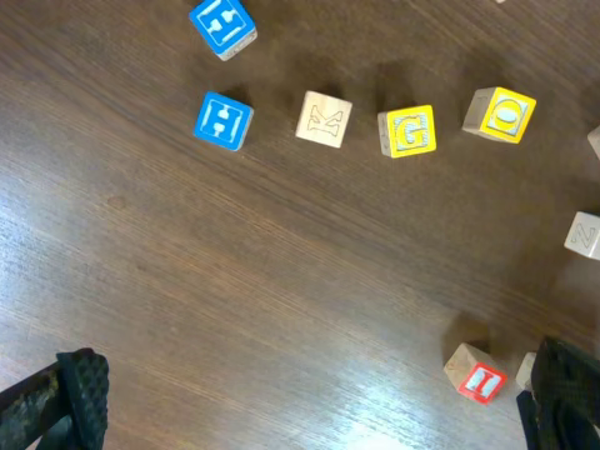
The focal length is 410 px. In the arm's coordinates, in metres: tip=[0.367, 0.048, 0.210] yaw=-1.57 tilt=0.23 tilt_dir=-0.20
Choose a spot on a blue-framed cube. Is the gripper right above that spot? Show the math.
Blue-framed cube: pixel (225, 114)
Going straight down, the gripper lands at: (294, 205)
Gap right in the image ≈ -0.044 m
Gap up in the image ≈ 0.065 m
Image right, in the arm's axes = (cos(yaw), sin(yaw)) = (cos(-1.57), sin(-1.57)) = (0.001, -1.000)
Image up, in the arm's axes = (-sin(yaw), cos(yaw)) = (1.000, 0.001)
Move = gap right · image right + gap up · image up = -0.044 · (0.001, -1.000) + 0.065 · (1.000, 0.001) = (0.065, 0.044) m
Target = tip + move = (0.367, 0.048) + (0.065, 0.044) = (0.432, 0.092) m
Distance to move = √(0.065² + 0.044²) = 0.078 m
Lined up (within 0.02 m)? 0.078 ≥ 0.02, so no
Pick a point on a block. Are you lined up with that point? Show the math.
Block: pixel (500, 108)
Going straight down, the gripper lands at: (294, 205)
Gap right in the image ≈ 0.137 m
Gap up in the image ≈ 0.072 m
Image right, in the arm's axes = (cos(yaw), sin(yaw)) = (cos(-1.57), sin(-1.57)) = (0.001, -1.000)
Image up, in the arm's axes = (-sin(yaw), cos(yaw)) = (1.000, 0.001)
Move = gap right · image right + gap up · image up = 0.137 · (0.001, -1.000) + 0.072 · (1.000, 0.001) = (0.072, -0.137) m
Target = tip + move = (0.367, 0.048) + (0.072, -0.137) = (0.439, -0.089) m
Distance to move = √(0.072² + (-0.137)²) = 0.155 m
Lined up (within 0.02 m)? 0.155 ≥ 0.02, so no
